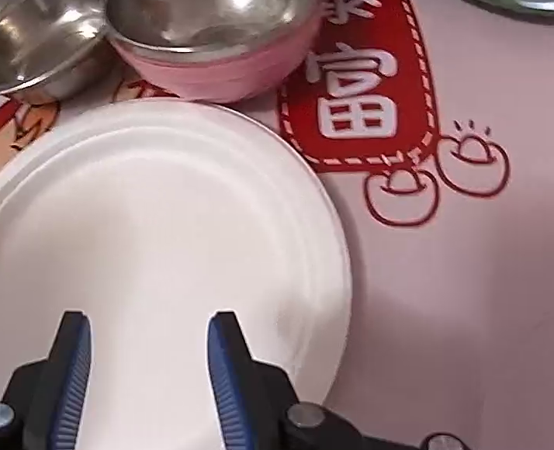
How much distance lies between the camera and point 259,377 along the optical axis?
0.09 meters

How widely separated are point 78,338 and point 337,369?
11.9cm

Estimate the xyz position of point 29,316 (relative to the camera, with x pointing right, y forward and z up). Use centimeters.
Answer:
(-13.3, 23.1, -5.2)

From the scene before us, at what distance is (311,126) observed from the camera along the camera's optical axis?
258 mm

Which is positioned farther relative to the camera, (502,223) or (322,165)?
(322,165)

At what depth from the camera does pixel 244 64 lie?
0.692 feet

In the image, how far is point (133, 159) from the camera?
0.852 ft

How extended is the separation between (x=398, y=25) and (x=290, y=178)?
0.14 m

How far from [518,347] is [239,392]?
0.16m

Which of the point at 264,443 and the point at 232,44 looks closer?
the point at 264,443

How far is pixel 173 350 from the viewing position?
21.5 cm

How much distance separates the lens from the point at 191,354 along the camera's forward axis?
21.3 centimetres

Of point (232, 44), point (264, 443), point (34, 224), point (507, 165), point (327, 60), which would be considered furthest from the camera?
point (327, 60)

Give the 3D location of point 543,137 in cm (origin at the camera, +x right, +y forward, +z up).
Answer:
(15.4, 23.5, 4.5)

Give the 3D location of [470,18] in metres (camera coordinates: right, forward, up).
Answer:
(0.137, 0.277, 0.130)

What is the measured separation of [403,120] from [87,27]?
0.25 metres

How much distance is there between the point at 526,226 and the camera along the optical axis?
0.712 feet

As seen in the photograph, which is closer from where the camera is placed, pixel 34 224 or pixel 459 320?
pixel 459 320

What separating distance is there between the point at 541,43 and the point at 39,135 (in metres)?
0.35

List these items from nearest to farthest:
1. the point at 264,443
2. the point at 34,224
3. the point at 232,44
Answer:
the point at 264,443 < the point at 232,44 < the point at 34,224

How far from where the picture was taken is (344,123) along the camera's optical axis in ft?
0.84

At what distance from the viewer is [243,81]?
224mm

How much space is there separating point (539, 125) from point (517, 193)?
49 millimetres
